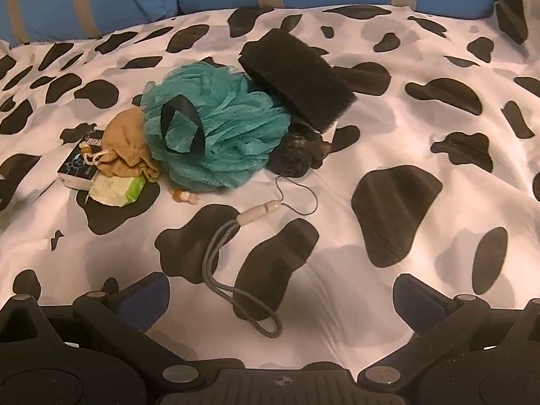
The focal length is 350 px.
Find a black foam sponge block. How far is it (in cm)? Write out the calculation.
Position in the image: (278, 61)
Edges: (277, 98), (318, 54)
Size in the image = sqrt((318 - 277)**2 + (98 - 54)**2) = 60 px
Physical size ~ 4.6 cm
Distance from the camera = focal length * physical size / size in the image = 350 * 4.6 / 60 = 26.8 cm
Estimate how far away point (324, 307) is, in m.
0.220
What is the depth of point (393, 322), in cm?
20.5
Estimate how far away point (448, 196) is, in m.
0.250
